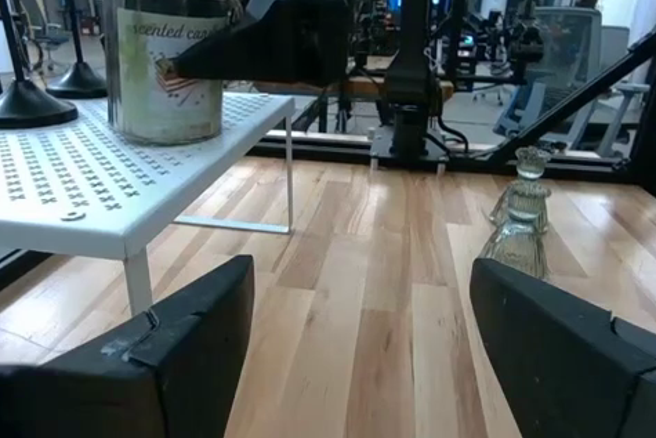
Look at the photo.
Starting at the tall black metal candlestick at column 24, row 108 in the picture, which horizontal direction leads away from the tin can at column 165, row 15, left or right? Left
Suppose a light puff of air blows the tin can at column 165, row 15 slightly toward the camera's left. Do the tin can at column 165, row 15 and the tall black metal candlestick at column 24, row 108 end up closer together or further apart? Closer together
